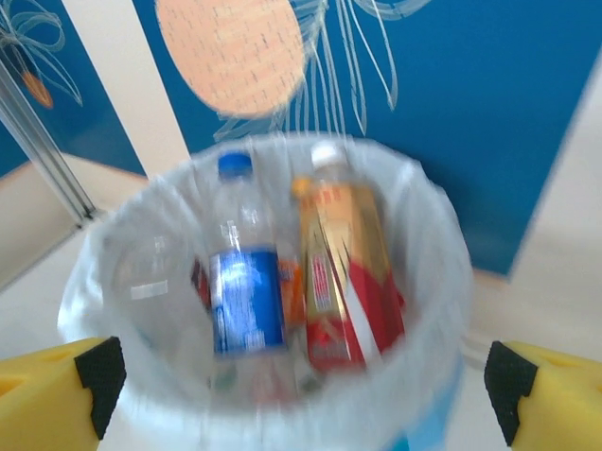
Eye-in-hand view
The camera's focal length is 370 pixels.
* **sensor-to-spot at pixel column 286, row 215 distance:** 0.392 m
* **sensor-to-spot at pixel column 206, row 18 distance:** 0.354 m
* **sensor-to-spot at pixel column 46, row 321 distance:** 0.582 m
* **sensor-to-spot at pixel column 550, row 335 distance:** 0.407 m
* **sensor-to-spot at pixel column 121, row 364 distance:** 0.095 m
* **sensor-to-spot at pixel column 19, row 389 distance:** 0.066 m
